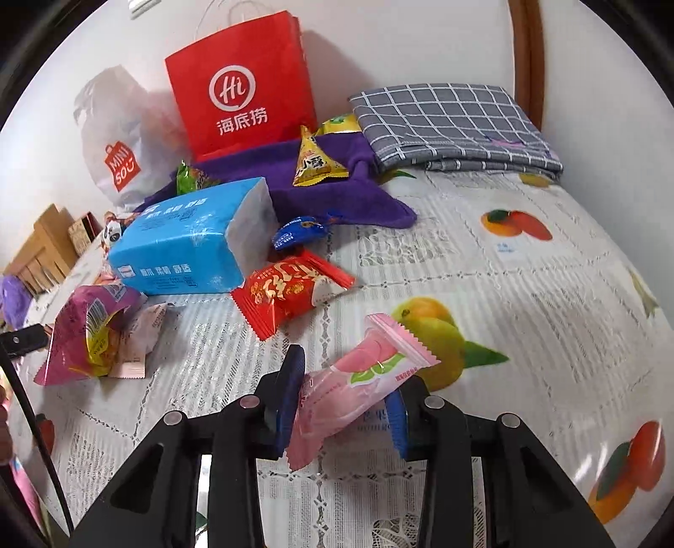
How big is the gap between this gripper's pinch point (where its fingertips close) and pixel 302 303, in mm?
44

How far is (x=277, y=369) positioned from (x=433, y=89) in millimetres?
507

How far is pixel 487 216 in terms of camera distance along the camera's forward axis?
0.720ft

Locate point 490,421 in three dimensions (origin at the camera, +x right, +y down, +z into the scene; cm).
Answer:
(4.9, 4.5, 6.7)

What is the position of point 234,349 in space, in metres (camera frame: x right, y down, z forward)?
(-0.068, 0.040, 0.153)

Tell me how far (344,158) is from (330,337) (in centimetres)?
29.2

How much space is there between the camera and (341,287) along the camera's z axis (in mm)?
167

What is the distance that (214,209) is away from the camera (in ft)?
0.548

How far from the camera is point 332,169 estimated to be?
291 mm

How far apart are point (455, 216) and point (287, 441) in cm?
22.8

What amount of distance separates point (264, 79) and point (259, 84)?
12 millimetres

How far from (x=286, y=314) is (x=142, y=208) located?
1.068 ft

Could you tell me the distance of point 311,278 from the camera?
6.28 inches

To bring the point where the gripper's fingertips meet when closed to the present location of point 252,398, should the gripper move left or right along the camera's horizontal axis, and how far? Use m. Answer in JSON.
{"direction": "left", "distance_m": 0.032}

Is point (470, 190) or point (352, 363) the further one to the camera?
point (470, 190)

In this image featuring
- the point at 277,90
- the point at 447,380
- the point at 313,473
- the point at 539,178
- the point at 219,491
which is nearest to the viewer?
the point at 219,491

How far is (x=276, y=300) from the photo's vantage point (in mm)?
147

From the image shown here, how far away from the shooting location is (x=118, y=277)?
0.206 m

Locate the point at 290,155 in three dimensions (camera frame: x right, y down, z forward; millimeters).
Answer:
(-83, -211, 375)

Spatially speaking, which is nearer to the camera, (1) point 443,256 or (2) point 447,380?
(2) point 447,380

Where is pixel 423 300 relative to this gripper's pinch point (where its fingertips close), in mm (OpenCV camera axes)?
(51, -28, 33)

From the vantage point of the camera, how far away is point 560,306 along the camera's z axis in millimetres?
137

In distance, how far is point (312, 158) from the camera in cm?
28.0

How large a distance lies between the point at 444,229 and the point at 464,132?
242 mm

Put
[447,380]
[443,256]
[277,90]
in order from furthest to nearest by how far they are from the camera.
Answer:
[277,90], [443,256], [447,380]

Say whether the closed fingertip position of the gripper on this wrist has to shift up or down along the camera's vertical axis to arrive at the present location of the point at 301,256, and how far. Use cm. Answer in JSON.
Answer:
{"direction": "up", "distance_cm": 5.8}

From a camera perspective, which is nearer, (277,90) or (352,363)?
(352,363)
